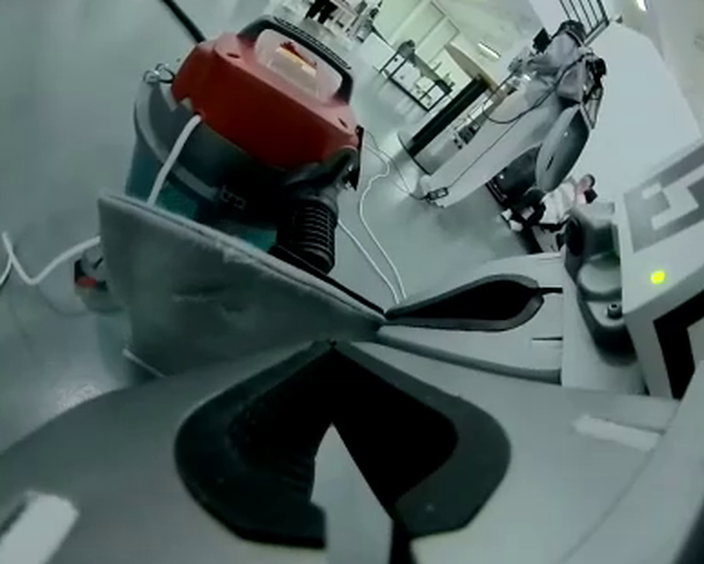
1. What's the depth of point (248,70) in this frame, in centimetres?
~16.7 cm.
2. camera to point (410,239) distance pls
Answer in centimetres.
~120.4 cm.
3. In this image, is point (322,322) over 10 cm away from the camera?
Yes.
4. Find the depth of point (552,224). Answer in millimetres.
~2995 mm.
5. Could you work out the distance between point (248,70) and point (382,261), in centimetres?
~83.7 cm.
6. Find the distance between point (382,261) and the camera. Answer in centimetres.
~97.5 cm.
